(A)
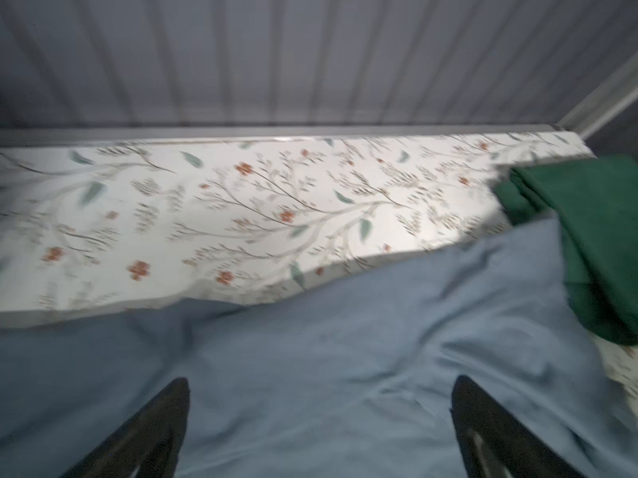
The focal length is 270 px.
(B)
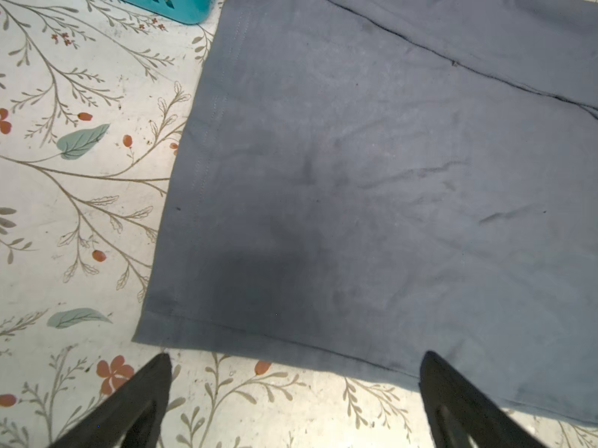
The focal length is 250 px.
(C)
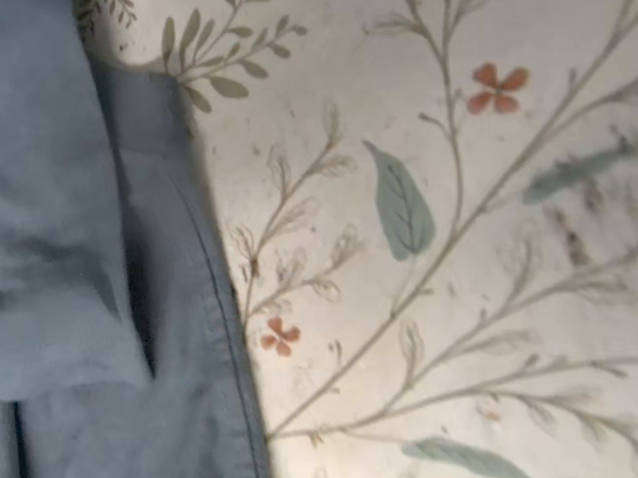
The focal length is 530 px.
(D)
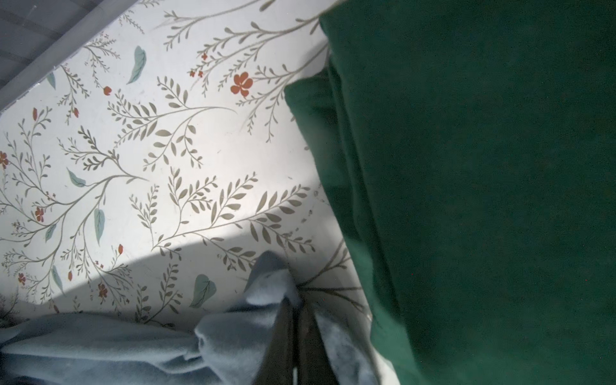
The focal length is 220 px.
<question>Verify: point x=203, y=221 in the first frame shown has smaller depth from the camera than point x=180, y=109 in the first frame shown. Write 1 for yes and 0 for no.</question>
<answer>1</answer>
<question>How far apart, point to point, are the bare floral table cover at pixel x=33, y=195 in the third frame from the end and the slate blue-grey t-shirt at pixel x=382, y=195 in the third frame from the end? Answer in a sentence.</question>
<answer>Going straight from the bare floral table cover at pixel x=33, y=195 in the third frame from the end to the slate blue-grey t-shirt at pixel x=382, y=195 in the third frame from the end covers 226 mm.</answer>
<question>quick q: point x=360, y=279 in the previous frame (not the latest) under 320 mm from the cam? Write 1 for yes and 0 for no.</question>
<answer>1</answer>
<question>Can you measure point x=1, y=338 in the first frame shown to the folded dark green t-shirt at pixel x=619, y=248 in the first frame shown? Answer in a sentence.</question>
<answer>The distance from point x=1, y=338 in the first frame shown to the folded dark green t-shirt at pixel x=619, y=248 in the first frame shown is 604 mm.</answer>
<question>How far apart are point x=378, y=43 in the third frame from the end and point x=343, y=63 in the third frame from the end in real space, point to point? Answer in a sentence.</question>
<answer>The real-world distance between point x=378, y=43 in the third frame from the end and point x=343, y=63 in the third frame from the end is approximately 40 mm.</answer>
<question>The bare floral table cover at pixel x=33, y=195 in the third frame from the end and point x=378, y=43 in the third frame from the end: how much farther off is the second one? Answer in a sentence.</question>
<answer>With the bare floral table cover at pixel x=33, y=195 in the third frame from the end set to zero depth, point x=378, y=43 in the third frame from the end sits at 69 mm.</answer>
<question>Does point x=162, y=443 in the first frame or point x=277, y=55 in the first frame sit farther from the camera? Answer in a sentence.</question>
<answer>Of point x=162, y=443 in the first frame and point x=277, y=55 in the first frame, the more distant from the viewpoint is point x=277, y=55 in the first frame.</answer>
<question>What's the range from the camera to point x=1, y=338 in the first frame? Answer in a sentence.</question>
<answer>Measured from the camera, point x=1, y=338 in the first frame is 187 mm away.</answer>
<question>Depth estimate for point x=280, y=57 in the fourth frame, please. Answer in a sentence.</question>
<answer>The estimated depth of point x=280, y=57 in the fourth frame from the camera is 128 mm.</answer>
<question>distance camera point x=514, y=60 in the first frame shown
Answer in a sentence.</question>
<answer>Point x=514, y=60 in the first frame shown appears at a camera distance of 384 mm.</answer>
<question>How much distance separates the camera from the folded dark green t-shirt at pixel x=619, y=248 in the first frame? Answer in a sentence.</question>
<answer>Measured from the camera, the folded dark green t-shirt at pixel x=619, y=248 in the first frame is 324 mm away.</answer>
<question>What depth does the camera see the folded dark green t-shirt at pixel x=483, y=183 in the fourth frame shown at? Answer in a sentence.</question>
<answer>The depth of the folded dark green t-shirt at pixel x=483, y=183 in the fourth frame shown is 71 mm.</answer>
